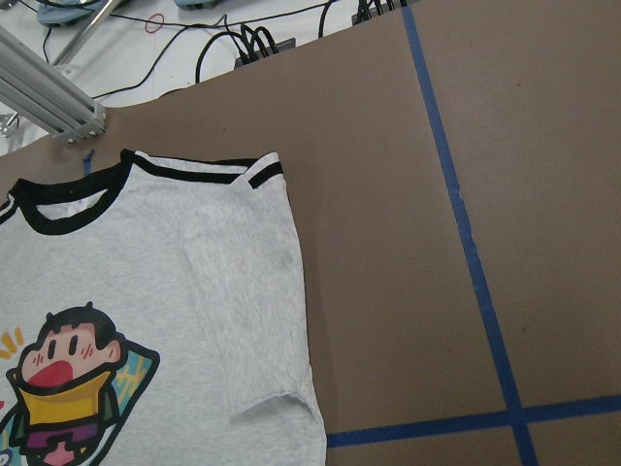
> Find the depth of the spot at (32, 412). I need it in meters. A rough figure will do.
Roughly 0.43 m from the viewpoint.
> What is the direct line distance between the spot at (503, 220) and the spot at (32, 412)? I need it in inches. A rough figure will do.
Approximately 18 in.
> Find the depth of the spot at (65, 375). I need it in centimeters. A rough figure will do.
Roughly 43 cm from the viewpoint.
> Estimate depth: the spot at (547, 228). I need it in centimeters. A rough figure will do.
Depth: 34 cm.
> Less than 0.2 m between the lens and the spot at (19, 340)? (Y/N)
N
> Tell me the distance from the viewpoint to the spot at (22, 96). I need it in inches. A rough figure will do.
Estimated at 19 in.
